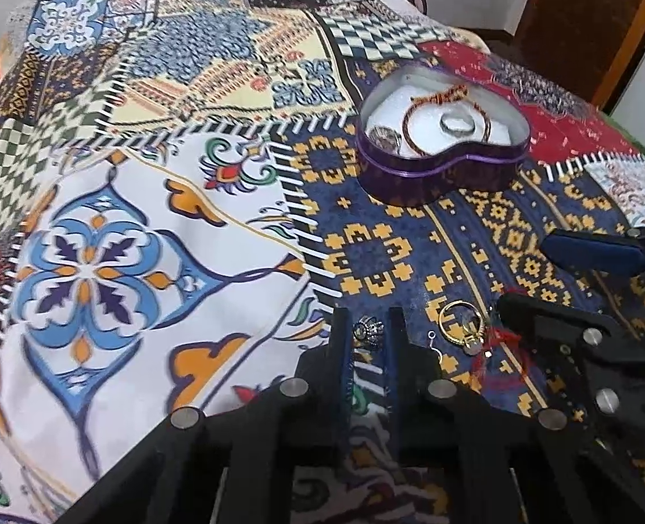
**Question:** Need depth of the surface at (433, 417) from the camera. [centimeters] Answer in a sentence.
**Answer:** Relative to the camera, the surface at (433, 417) sits at a depth of 7.3 cm.

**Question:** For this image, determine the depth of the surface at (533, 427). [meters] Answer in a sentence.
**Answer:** The z-distance from the camera to the surface at (533, 427) is 0.062 m.

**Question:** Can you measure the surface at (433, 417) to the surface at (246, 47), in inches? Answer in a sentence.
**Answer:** From the surface at (433, 417) to the surface at (246, 47) it is 11.0 in.

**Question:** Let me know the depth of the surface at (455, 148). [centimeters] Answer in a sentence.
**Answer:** The distance from the camera to the surface at (455, 148) is 15.9 cm.

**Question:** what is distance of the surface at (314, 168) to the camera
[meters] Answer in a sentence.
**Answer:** The estimated depth of the surface at (314, 168) from the camera is 0.198 m.

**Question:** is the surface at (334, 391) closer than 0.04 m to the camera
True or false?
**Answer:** False.

